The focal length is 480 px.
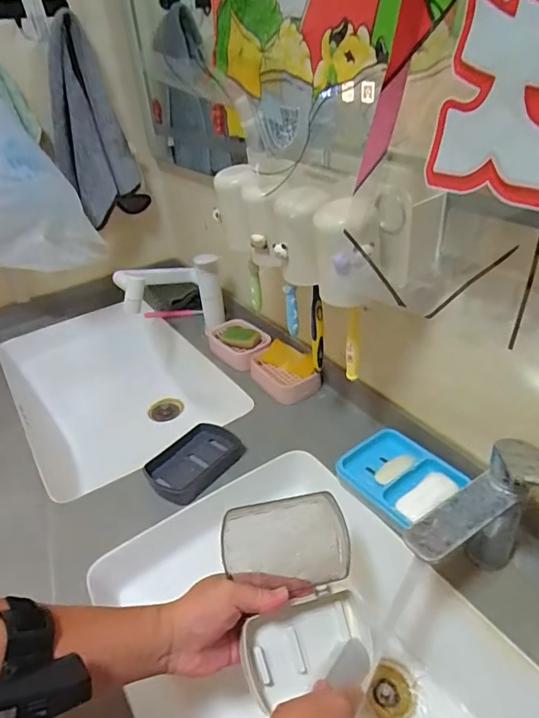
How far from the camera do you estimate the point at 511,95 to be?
336mm

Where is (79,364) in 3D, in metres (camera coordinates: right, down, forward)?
(-0.432, 0.013, 1.081)

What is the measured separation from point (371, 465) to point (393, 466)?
0.04 m

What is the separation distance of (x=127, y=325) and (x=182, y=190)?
0.33 metres

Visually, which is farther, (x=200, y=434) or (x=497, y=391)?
(x=200, y=434)

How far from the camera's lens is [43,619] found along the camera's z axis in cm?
37.2

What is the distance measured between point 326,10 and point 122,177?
68.6 cm

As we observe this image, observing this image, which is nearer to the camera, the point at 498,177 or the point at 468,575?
the point at 498,177

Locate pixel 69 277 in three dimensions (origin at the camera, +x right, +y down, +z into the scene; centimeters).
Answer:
(-47.0, -19.1, 111.4)

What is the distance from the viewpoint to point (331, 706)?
38.1 centimetres

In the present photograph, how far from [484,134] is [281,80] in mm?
331

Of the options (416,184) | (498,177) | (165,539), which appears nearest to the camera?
(498,177)

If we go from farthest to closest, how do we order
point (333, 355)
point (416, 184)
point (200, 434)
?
point (333, 355), point (200, 434), point (416, 184)

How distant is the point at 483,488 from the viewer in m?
0.49

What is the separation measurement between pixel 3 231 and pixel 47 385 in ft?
1.11

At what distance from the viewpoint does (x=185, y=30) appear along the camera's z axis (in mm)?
968

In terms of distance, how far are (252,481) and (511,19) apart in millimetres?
573

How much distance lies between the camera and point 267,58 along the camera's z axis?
0.59 metres

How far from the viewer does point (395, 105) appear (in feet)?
1.31

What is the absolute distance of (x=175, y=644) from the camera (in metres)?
0.43

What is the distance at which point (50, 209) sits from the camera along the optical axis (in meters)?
0.91

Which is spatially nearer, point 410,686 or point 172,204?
point 410,686

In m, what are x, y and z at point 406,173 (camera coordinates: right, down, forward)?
(0.129, -0.174, 0.449)
